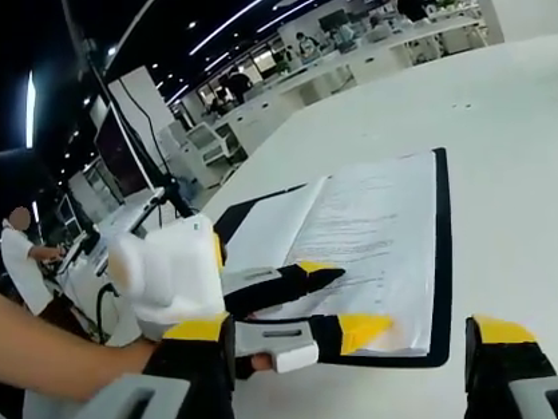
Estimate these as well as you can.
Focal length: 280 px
Could you estimate how far the folder at (x=376, y=222) is from the camera (inches)? No need to be exact. Return JSON. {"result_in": 12}
Could you estimate how far the spot at (x=117, y=121) is from the camera (inches)? No need to be exact. Return JSON. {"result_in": 22}
am i right that the spot at (x=300, y=149) is further from camera than the spot at (x=216, y=172)
Return JSON. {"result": false}
Okay, the spot at (x=388, y=50) versus the spot at (x=260, y=197): which one's closer to the camera? Return JSON. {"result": "spot at (x=260, y=197)"}
Tell me the distance from the camera to the spot at (x=240, y=329). Answer in inches. No need to be exact. Return JSON. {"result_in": 7}
how far is the spot at (x=189, y=268) from the folder at (x=376, y=222) in real life
Answer in inches. No need to be exact. Return JSON. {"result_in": 9}
How far away does the spot at (x=189, y=268) sit from the point where this was shot (inches)? No need to be exact. Return JSON. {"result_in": 6}
